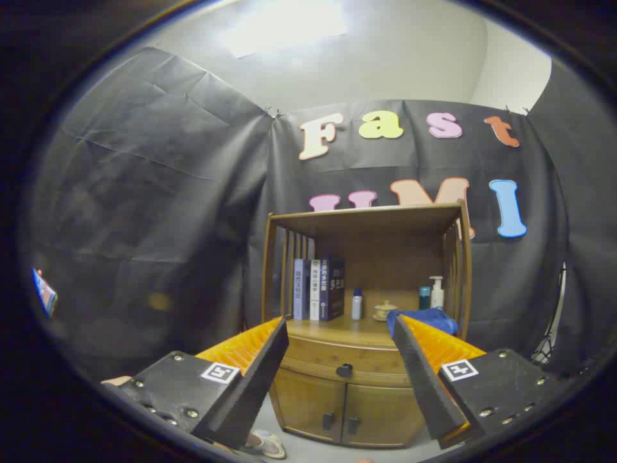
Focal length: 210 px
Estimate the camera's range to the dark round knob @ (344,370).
0.385 m.
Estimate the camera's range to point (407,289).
0.714 m.
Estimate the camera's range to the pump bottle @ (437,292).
0.577 m.
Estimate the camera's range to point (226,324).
0.770 m.
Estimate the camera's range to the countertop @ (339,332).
0.549 m.
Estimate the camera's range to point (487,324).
0.543 m.
